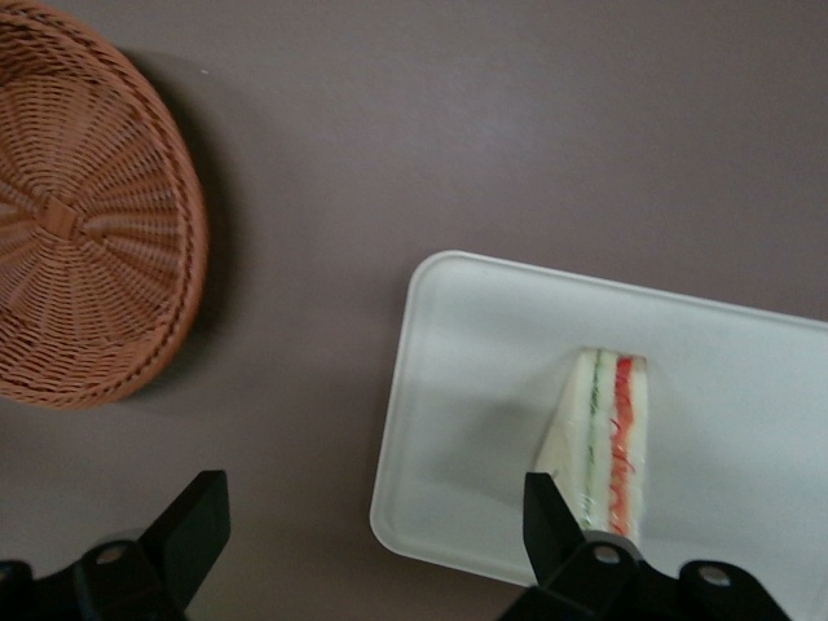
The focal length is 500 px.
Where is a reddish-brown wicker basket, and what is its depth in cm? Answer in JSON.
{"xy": [105, 220], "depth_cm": 39.5}
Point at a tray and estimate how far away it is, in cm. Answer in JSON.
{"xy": [496, 329], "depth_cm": 38.2}
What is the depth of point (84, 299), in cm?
41.6
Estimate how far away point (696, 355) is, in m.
0.36
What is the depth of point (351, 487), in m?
0.43
